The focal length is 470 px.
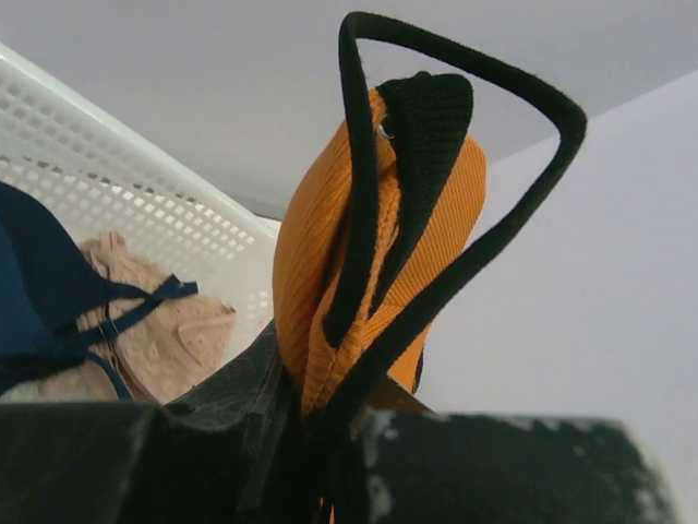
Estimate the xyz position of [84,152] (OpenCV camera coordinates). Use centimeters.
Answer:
(-19.7, -8.2, 34.3)

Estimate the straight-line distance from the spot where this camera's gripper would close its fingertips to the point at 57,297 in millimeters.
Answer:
255

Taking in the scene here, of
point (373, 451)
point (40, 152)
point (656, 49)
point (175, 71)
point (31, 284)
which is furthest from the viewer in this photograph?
point (656, 49)

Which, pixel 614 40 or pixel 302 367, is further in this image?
pixel 614 40

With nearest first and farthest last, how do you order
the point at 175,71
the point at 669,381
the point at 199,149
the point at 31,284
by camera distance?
the point at 31,284
the point at 175,71
the point at 199,149
the point at 669,381

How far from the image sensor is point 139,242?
410 mm

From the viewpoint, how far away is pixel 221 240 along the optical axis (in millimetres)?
446

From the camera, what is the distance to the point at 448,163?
10.0cm

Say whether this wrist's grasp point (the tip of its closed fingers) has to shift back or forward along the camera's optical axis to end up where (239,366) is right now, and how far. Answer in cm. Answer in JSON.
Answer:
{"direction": "back", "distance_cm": 5.3}

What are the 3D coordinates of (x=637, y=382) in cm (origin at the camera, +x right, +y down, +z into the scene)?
(39.6, 16.6, 65.5)

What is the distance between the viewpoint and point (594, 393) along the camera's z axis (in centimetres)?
68.0

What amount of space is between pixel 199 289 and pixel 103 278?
0.12 m

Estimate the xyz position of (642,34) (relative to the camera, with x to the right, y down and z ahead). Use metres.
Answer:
(0.323, -0.250, 0.528)

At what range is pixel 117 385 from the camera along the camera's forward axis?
0.33 metres

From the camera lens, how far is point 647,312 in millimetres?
655

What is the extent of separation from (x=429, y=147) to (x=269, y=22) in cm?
31.4

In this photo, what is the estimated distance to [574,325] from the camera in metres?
0.70

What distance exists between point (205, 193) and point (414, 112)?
1.113 feet

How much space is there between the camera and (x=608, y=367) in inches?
26.54

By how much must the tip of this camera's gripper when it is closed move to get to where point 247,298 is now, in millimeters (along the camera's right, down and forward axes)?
(-91, 17, 315)

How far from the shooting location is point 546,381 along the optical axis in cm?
71.3

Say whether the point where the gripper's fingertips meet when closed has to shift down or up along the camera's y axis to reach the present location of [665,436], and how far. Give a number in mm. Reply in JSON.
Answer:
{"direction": "down", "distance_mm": 213}

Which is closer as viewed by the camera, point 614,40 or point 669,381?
point 614,40

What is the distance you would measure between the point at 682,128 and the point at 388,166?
729mm

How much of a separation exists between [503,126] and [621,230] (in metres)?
0.23

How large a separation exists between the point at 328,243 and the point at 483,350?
0.73 m
